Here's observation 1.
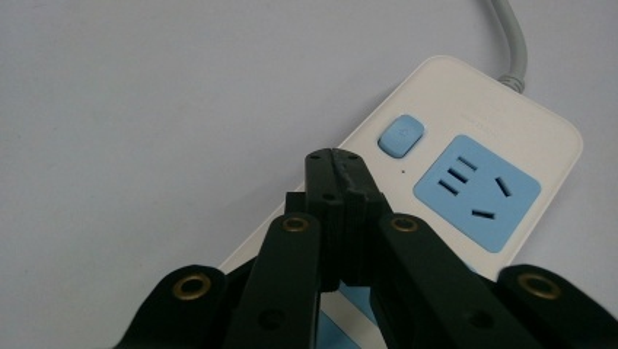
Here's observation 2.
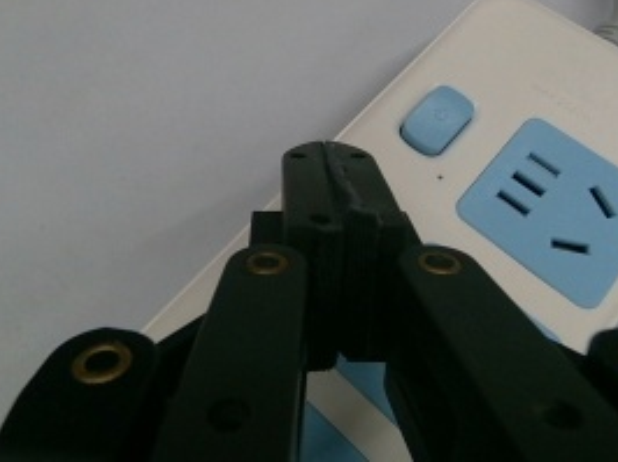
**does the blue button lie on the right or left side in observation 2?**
right

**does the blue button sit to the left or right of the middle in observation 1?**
right

